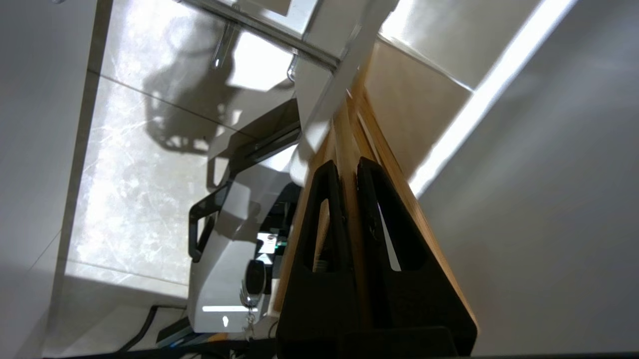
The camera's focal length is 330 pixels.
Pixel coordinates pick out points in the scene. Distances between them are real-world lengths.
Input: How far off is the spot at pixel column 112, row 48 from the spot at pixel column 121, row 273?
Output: 70.1 centimetres
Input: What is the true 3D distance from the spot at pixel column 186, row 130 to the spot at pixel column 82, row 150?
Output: 23.9 centimetres
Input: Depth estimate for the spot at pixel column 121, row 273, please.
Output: 101.0 centimetres
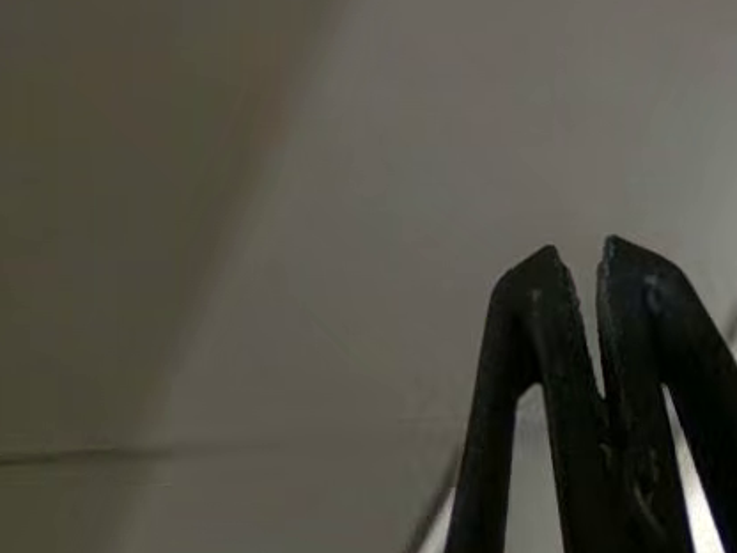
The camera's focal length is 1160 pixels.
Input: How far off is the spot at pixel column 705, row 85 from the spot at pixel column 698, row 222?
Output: 11.5 centimetres
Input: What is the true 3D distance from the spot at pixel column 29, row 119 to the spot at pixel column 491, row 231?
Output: 21.8 centimetres
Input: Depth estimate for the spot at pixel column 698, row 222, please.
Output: 63.6 centimetres
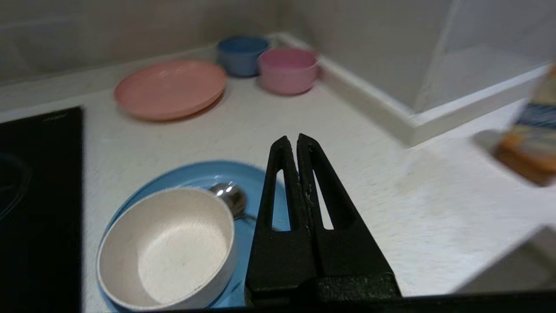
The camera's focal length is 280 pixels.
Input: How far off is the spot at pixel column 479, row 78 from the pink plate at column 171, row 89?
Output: 56.1 centimetres
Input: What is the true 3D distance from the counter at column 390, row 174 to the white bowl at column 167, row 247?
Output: 31.3 centimetres
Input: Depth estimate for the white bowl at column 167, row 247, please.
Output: 29.6 centimetres
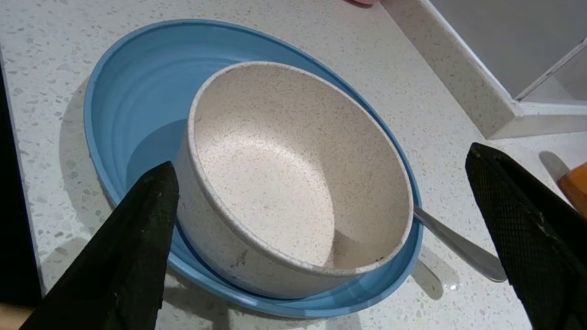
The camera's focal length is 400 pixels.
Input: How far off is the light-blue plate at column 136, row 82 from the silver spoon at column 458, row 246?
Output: 21.0 centimetres
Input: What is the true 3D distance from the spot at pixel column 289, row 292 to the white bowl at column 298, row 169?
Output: 9.6 centimetres
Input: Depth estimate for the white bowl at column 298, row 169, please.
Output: 24.5 centimetres
